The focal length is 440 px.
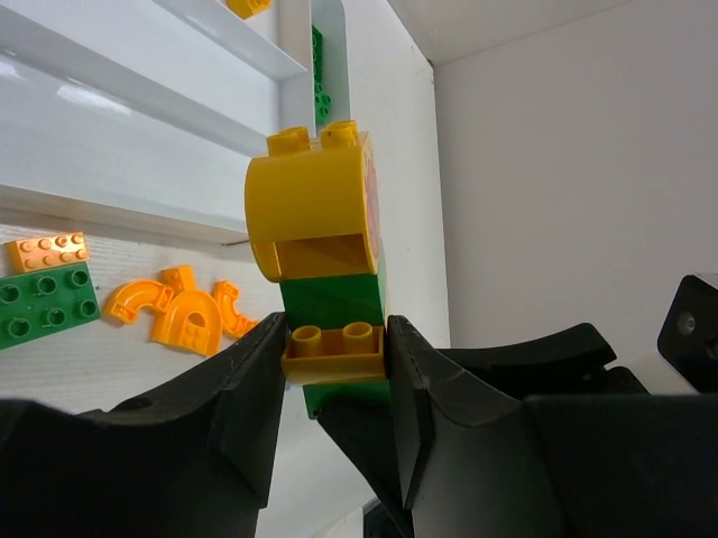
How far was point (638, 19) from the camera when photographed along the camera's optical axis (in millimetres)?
724

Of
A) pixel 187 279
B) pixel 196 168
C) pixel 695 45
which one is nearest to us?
pixel 187 279

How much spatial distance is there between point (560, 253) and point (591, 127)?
22.4 centimetres

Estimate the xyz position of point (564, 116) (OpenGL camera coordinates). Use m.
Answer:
(0.361, 0.282, -0.771)

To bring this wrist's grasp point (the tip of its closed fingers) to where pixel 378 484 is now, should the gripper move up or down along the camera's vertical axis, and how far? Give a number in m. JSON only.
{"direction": "down", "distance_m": 0.061}

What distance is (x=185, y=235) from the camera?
292mm

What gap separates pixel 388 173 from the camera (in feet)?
2.010

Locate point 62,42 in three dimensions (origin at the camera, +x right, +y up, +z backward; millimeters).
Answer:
(-154, 120, -224)

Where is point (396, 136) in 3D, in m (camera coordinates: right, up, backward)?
(0.053, 0.208, -0.656)

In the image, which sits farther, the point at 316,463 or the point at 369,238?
the point at 316,463

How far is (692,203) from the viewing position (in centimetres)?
66.7

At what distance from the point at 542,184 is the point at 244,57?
1.956ft

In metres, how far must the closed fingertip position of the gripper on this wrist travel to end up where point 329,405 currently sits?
0.032

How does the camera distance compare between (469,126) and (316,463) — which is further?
(469,126)

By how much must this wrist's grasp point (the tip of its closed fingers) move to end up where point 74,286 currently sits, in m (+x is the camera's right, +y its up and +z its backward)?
(-0.139, 0.011, -0.071)

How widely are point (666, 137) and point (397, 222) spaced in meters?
0.464

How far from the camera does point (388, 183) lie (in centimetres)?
60.9

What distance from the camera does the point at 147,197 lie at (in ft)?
0.894

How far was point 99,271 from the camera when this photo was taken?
0.801ft

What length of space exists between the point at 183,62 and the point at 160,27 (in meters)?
0.024

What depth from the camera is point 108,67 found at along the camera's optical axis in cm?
24.4

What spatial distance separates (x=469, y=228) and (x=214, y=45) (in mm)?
602

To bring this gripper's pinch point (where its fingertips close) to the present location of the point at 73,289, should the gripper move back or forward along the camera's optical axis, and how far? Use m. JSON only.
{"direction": "forward", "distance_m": 0.073}

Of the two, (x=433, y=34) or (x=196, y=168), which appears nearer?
(x=196, y=168)

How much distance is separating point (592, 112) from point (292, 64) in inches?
23.61

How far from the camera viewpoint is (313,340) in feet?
0.439

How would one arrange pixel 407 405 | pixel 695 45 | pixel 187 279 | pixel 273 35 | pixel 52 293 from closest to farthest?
pixel 407 405, pixel 52 293, pixel 187 279, pixel 273 35, pixel 695 45
